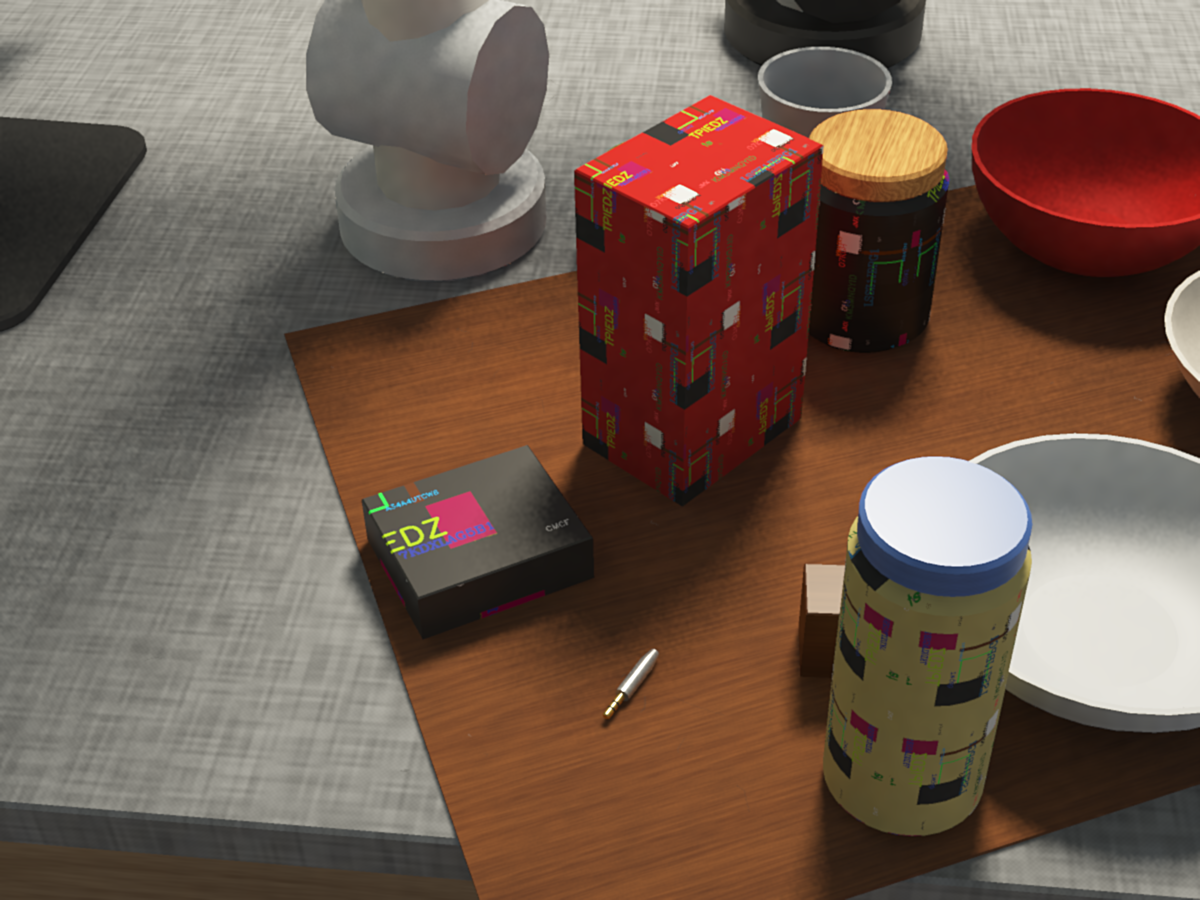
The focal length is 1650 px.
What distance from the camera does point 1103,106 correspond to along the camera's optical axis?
99.7cm

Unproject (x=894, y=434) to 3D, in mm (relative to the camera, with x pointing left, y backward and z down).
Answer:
(-151, -849, -8)

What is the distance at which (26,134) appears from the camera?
107.8cm

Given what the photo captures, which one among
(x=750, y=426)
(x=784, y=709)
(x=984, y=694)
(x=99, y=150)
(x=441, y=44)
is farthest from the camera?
(x=99, y=150)

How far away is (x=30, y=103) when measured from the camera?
1129mm

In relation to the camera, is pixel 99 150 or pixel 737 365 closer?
pixel 737 365

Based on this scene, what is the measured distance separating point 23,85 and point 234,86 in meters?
0.148

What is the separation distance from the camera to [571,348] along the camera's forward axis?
0.909 metres

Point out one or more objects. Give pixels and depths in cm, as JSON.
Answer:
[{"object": "bowl", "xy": [1108, 580], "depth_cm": 76.3}, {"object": "jar", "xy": [925, 642], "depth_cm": 58.3}]

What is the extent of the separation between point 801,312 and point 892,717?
256 millimetres

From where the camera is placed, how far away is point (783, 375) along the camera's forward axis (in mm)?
824

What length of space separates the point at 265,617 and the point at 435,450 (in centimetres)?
13.4

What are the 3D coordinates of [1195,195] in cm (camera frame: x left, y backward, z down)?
(-34.8, -96.7, -14.9)

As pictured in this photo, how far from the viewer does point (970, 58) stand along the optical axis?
1.155m

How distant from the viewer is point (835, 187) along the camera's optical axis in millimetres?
840

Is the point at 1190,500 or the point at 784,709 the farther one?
the point at 1190,500

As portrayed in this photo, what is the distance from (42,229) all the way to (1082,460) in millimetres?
617

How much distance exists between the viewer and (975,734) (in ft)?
2.043
